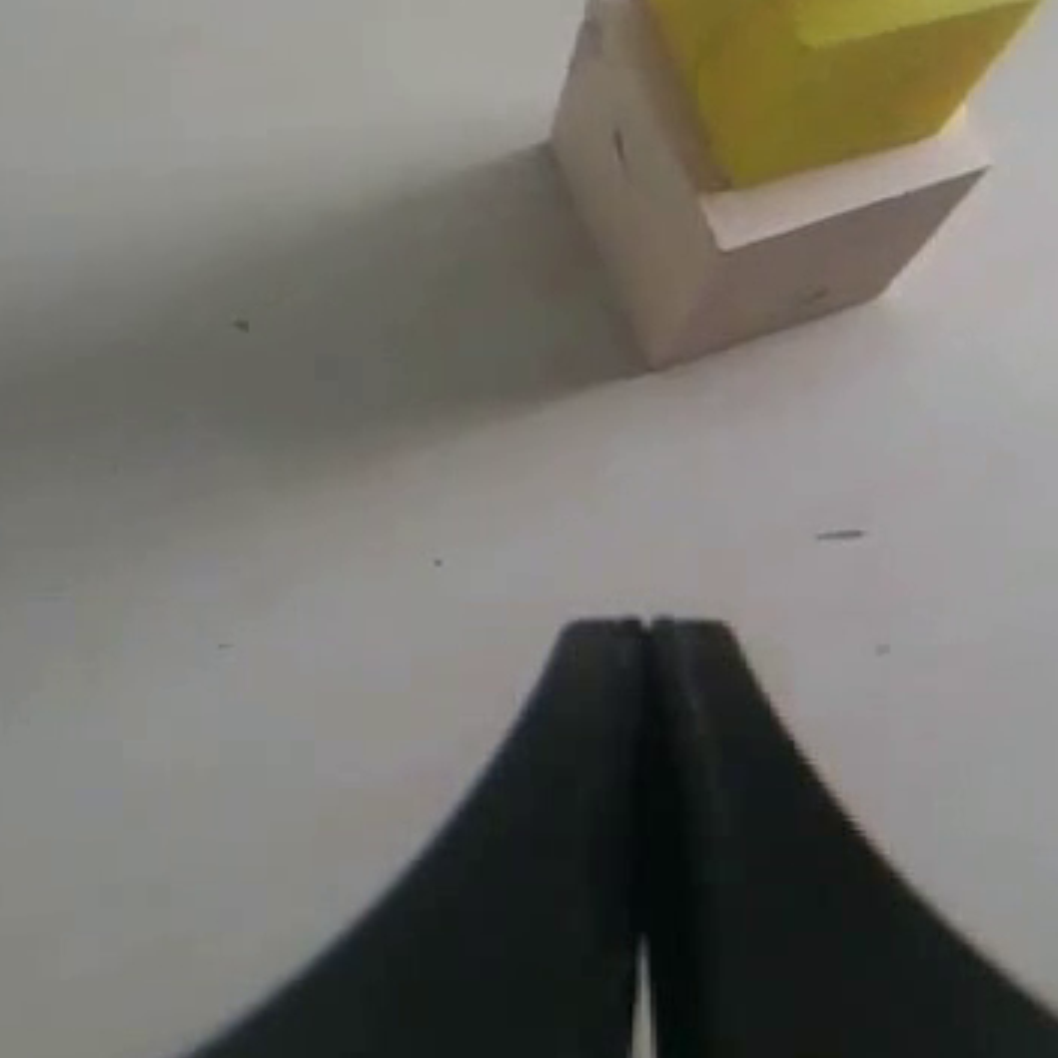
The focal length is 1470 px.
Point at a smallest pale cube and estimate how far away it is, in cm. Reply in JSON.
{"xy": [720, 268], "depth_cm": 35.6}
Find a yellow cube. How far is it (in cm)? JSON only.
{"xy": [825, 37], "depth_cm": 29.9}
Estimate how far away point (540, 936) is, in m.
0.073
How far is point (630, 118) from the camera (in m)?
0.371
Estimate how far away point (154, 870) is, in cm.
33.8
